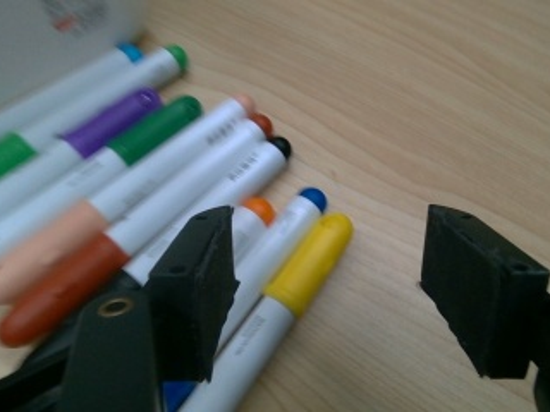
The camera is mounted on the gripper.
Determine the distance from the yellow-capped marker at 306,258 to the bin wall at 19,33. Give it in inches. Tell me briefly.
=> Approximately 5.8 inches.
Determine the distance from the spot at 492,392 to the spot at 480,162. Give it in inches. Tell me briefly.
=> Approximately 4.4 inches.
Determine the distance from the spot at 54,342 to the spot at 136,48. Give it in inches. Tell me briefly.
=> Approximately 5.7 inches.
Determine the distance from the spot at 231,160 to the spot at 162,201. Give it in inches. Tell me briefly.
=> Approximately 1.4 inches.
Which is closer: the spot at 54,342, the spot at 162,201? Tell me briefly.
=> Looks like the spot at 54,342.
